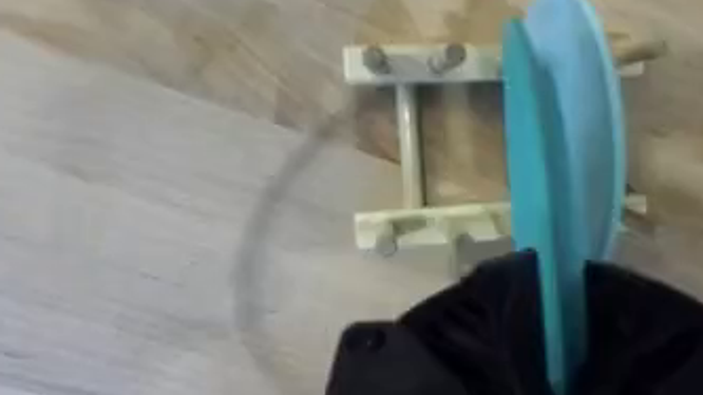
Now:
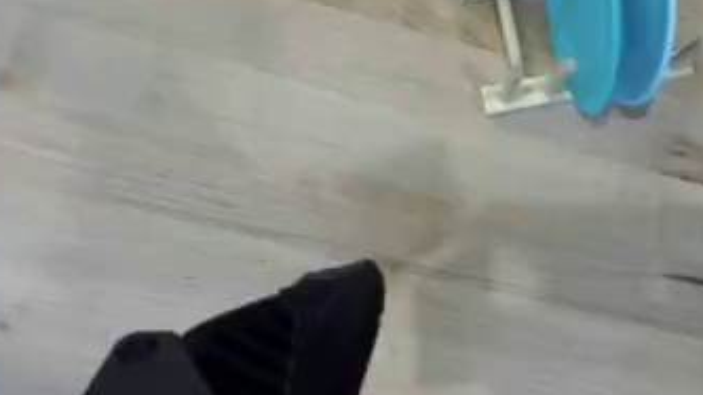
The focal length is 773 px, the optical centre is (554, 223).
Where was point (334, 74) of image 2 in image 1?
[173, 184]
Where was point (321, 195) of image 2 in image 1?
[148, 344]
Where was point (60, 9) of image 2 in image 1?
out of view
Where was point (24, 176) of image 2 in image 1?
out of view
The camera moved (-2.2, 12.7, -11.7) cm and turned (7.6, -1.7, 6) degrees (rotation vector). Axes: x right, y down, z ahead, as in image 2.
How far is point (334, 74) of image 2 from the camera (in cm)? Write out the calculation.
Match in image 1: (173, 184)
Lens distortion: small
With the camera's turn undone = (173, 184) rotated by (-7.6, 1.7, -6) degrees = (202, 325)
Disparity in y = 325 − 74 = 251 px
Pixels from centre = 325 − 223 = 102 px
Depth = (focal length × move down − pixels from centre × move ahead) / disparity = (773 × 12.7 − 102 × (-11.7)) / 251 = (9817.1 − (-1193.4)) / 251 = 11010.5 / 251 = 43.9 cm
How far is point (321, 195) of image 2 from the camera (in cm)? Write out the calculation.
Match in image 1: (148, 344)
Lens distortion: small
With the camera's turn undone = (148, 344) rotated by (-7.6, 1.7, -6) degrees = (184, 491)
Disparity in y = 491 − 195 = 296 px
Pixels from centre = 491 − 223 = 268 px
Depth = (focal length × move down − pixels from centre × move ahead) / disparity = (773 × 12.7 − 268 × (-11.7)) / 296 = (9817.1 − (-3135.6)) / 296 = 12952.7 / 296 = 43.8 cm
